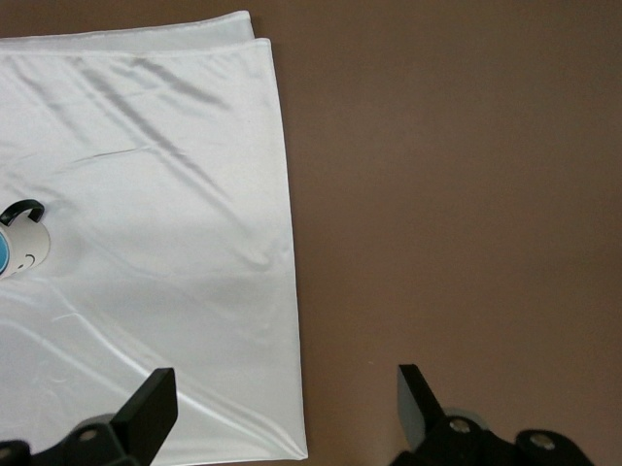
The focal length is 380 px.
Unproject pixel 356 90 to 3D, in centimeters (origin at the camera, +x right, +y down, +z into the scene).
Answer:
(5.7, -19.2, 50.1)

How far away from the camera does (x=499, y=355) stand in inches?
21.50

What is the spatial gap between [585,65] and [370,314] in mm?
442

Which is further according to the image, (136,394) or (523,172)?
(523,172)

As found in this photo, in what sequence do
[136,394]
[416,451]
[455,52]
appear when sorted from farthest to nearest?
[455,52], [136,394], [416,451]

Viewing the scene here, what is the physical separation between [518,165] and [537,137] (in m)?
0.045

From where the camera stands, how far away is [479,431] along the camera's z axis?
0.102 meters

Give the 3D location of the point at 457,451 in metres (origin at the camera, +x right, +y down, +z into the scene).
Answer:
(0.036, 0.055, 0.093)

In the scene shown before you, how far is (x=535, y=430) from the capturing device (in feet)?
0.333

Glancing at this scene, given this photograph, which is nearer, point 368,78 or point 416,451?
point 416,451

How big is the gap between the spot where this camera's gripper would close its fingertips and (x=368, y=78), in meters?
0.437

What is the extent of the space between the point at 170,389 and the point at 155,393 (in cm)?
1.5

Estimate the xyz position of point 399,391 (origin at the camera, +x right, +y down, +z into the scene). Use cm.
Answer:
(3.3, 6.0, 14.2)

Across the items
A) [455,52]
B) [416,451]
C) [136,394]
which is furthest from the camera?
[455,52]

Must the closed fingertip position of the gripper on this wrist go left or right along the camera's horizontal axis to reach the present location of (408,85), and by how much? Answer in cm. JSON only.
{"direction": "right", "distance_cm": 13.7}

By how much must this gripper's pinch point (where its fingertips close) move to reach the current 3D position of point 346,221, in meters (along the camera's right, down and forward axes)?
(0.057, -0.077, 0.360)

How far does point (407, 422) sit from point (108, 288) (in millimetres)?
523

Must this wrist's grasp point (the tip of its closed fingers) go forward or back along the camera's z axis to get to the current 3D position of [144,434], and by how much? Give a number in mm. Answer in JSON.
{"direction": "back", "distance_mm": 44}

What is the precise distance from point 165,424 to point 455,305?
47.7cm

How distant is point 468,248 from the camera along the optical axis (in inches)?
20.64

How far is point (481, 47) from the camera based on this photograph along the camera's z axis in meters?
0.494

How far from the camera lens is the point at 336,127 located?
507 mm

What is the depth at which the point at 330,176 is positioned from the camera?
1.692 ft

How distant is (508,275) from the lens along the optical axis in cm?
52.8

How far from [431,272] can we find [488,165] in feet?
0.541

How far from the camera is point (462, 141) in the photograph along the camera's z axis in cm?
50.5
